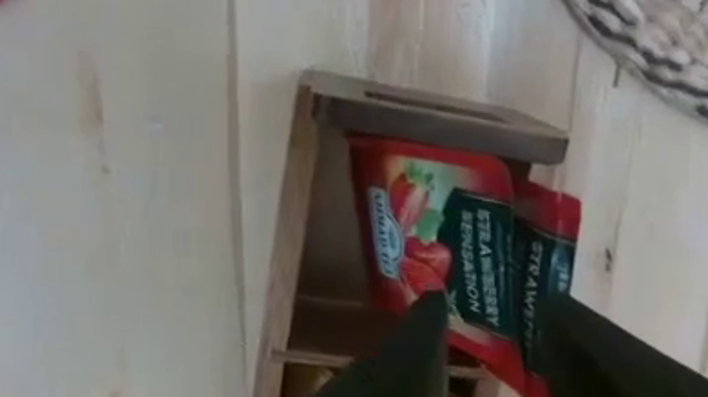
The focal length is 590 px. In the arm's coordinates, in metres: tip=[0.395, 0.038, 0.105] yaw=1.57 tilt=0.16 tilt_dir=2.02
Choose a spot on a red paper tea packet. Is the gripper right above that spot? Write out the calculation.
Red paper tea packet: pixel (433, 191)
Where the gripper would land: (440, 215)
Offset right in the picture ≈ -0.001 m
Offset up in the picture ≈ 0.007 m
Picture right, in the arm's axes = (cos(yaw), sin(yaw)) = (cos(1.57), sin(1.57)) = (0.001, 1.000)
Picture up, in the arm's axes = (-sin(yaw), cos(yaw)) = (-1.000, 0.001)
Move = offset right × picture right + offset up × picture up = -0.001 × (0.001, 1.000) + 0.007 × (-1.000, 0.001) = (-0.007, -0.001) m
Target = tip + move = (0.395, 0.038) + (-0.007, -0.001) = (0.388, 0.037) m
Length of the move = √((-0.007)² + (-0.001)²) = 0.007 m
Lined up (within 0.02 m)? 0.007 < 0.02, so yes
